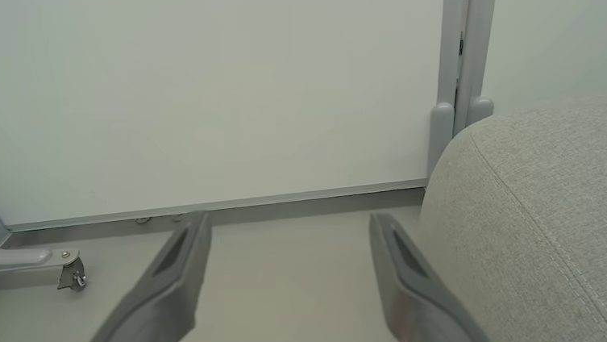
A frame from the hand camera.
the spot at (x=98, y=264) depth (centimetres) = 80.8
the spot at (x=432, y=91) range from camera (centimetres) = 71.1
farther of the spot at (x=239, y=9) and the spot at (x=94, y=215) = spot at (x=94, y=215)
relative depth the spot at (x=164, y=149) wrt the spot at (x=454, y=252) (centimetres) = 34.8
Euclidean distance the spot at (x=432, y=91) to the spot at (x=94, y=215) (centimetres) = 72.8
3D dist the spot at (x=164, y=149) to the spot at (x=239, y=9) (centimetres) = 29.8
